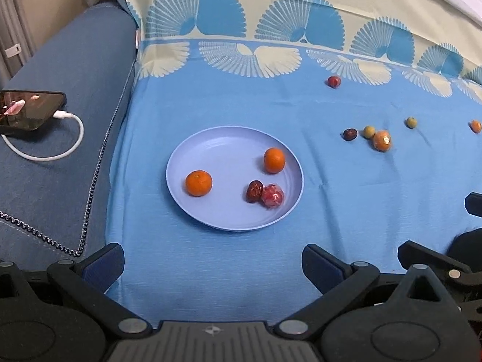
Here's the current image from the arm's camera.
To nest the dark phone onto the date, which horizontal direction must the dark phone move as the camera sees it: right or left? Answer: right
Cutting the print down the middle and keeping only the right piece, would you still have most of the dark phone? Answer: no
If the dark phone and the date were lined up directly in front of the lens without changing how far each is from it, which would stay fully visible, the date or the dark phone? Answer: the dark phone
